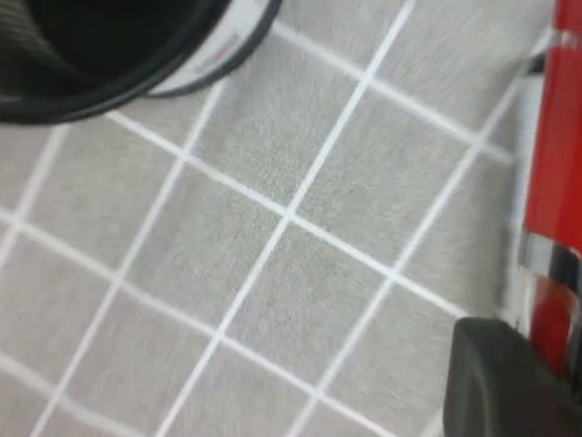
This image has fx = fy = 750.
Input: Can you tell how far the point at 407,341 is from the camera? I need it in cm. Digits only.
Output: 25
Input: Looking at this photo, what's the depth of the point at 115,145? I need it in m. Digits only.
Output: 0.25
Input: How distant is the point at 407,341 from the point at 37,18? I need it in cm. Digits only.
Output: 16
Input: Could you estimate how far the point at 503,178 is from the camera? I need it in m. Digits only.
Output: 0.24
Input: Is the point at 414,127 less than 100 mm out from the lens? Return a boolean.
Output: false
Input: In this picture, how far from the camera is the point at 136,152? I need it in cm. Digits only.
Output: 25
